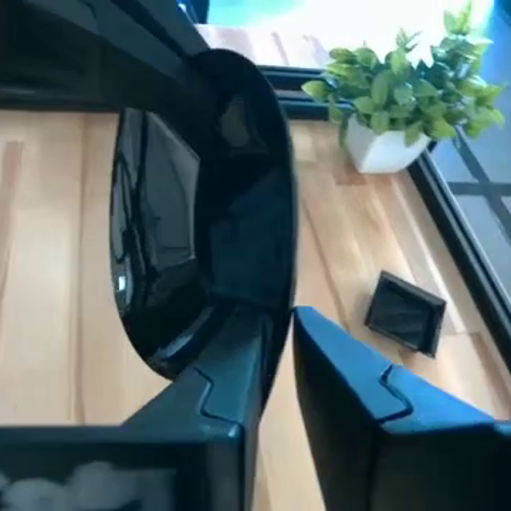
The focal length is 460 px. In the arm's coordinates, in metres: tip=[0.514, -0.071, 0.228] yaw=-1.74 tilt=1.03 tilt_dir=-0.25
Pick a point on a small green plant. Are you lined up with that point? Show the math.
Small green plant: pixel (416, 98)
Spot straight below the gripper: (286, 331)
Error right in the image ≈ 0.158 m
Error up in the image ≈ 0.302 m
Image right, in the arm's axes = (cos(yaw), sin(yaw)) = (cos(-1.74), sin(-1.74)) = (-0.168, -0.986)
Image up, in the arm's axes = (-sin(yaw), cos(yaw)) = (0.986, -0.168)
Move = error right × image right + error up × image up = 0.158 × (-0.168, -0.986) + 0.302 × (0.986, -0.168) = (0.271, -0.207) m
Target = tip + move = (0.514, -0.071) + (0.271, -0.207) = (0.785, -0.278) m
Distance to move = √(0.271² + (-0.207)²) = 0.341 m
Lined up (within 0.02 m)? 0.341 ≥ 0.02, so no
